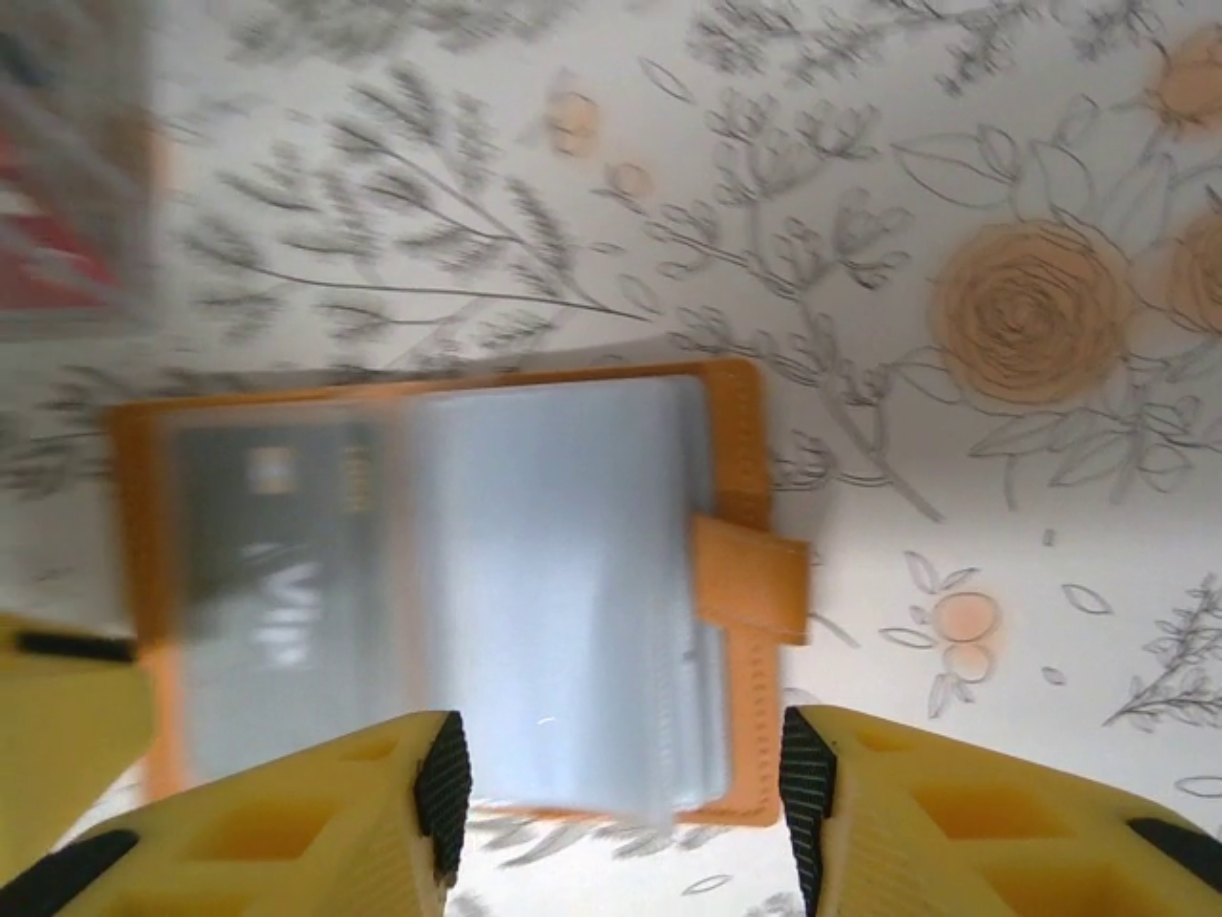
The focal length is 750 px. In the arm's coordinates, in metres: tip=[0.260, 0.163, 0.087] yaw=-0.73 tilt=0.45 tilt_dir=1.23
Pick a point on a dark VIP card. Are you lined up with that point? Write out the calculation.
Dark VIP card: pixel (281, 625)
Where the gripper would land: (678, 616)
Error right in the image ≈ -0.094 m
Error up in the image ≈ -0.005 m
Image right, in the arm's axes = (cos(yaw), sin(yaw)) = (cos(-0.73), sin(-0.73)) = (0.745, -0.667)
Image up, in the arm's axes = (-sin(yaw), cos(yaw)) = (0.667, 0.745)
Move = error right × image right + error up × image up = -0.094 × (0.745, -0.667) + (-0.005) × (0.667, 0.745) = (-0.073, 0.059) m
New position = tip + move = (0.260, 0.163) + (-0.073, 0.059) = (0.187, 0.222) m
Length of the move = √((-0.073)² + 0.059²) = 0.094 m
Lined up (within 0.02 m)? 0.094 ≥ 0.02, so no
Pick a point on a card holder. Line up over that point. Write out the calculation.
Card holder: pixel (753, 610)
Where the gripper would land: (678, 616)
Error right in the image ≈ 0.016 m
Error up in the image ≈ 0.002 m
Image right, in the arm's axes = (cos(yaw), sin(yaw)) = (cos(-0.73), sin(-0.73)) = (0.745, -0.667)
Image up, in the arm's axes = (-sin(yaw), cos(yaw)) = (0.667, 0.745)
Move = error right × image right + error up × image up = 0.016 × (0.745, -0.667) + 0.002 × (0.667, 0.745) = (0.013, -0.009) m
New position = tip + move = (0.260, 0.163) + (0.013, -0.009) = (0.273, 0.154) m
Length of the move = √(0.013² + (-0.009)²) = 0.016 m
Lined up before the move (within 0.02 m)? 0.016 < 0.02, so yes
